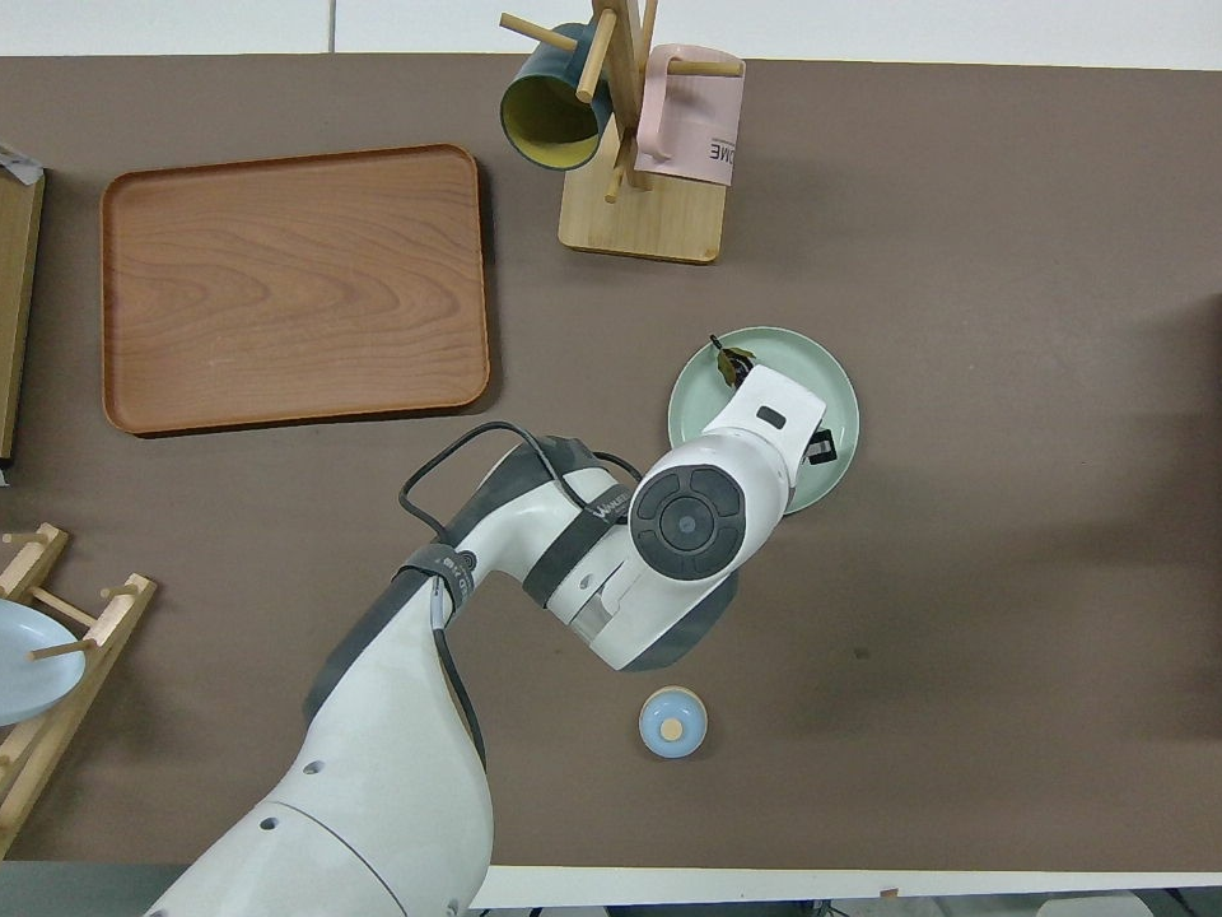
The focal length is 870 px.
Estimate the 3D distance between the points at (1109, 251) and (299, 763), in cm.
83.4
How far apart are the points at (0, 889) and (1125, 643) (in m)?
1.921
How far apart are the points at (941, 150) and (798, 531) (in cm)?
41.1
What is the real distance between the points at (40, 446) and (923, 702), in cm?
89.2
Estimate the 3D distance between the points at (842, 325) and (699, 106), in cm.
27.7
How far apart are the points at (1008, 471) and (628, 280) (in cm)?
42.0
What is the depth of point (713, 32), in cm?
89.1
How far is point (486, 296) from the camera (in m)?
0.855
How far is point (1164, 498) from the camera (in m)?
0.848
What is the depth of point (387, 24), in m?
0.890
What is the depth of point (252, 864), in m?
0.363
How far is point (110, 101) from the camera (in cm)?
88.2
